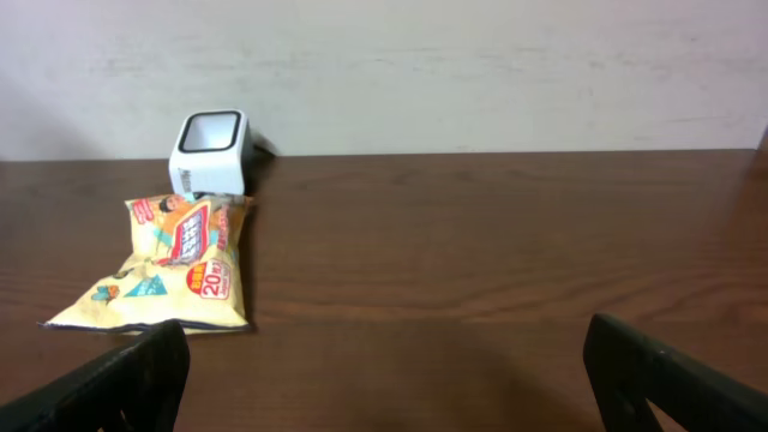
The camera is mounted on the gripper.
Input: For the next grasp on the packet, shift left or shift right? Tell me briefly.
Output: Left!
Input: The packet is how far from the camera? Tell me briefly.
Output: Approximately 29.9 cm.
